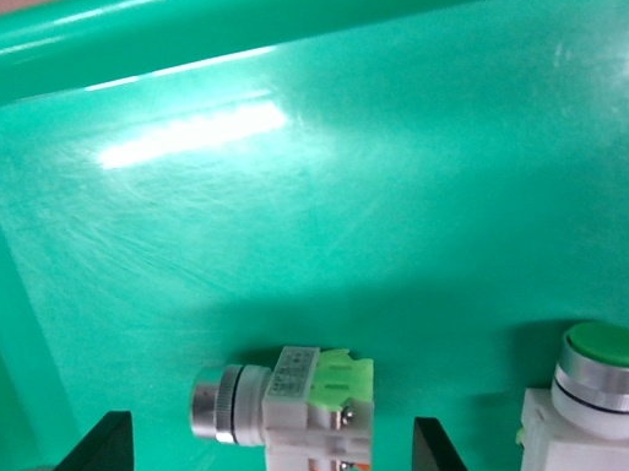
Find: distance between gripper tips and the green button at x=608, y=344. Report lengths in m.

Approx. 0.112 meters

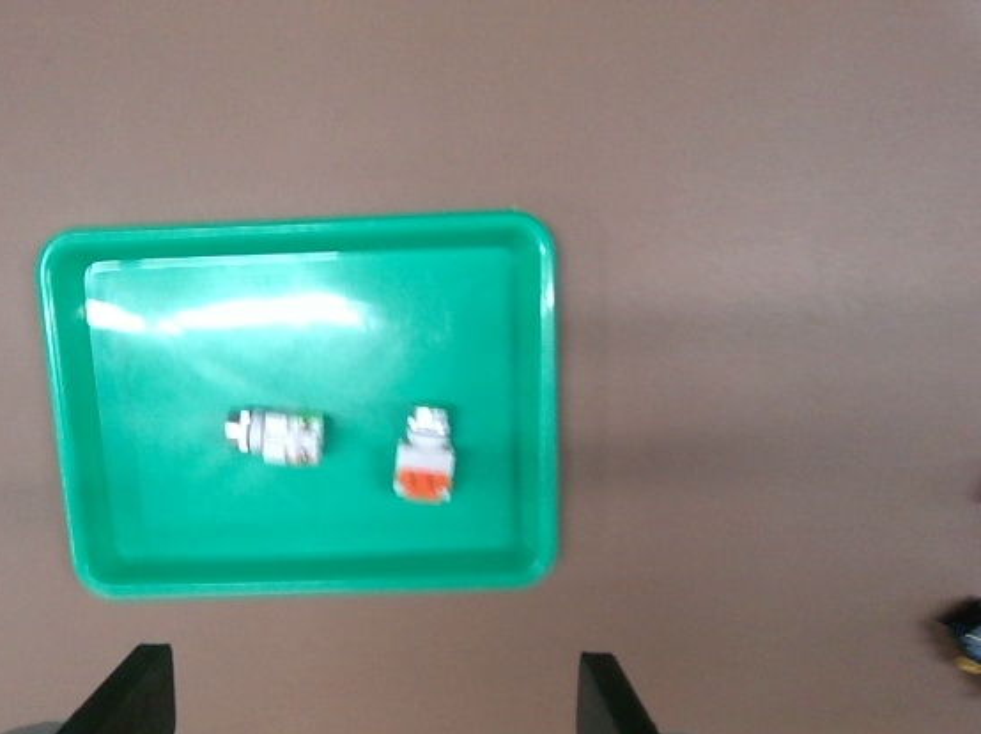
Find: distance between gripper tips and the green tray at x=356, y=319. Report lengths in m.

Approx. 0.337 meters

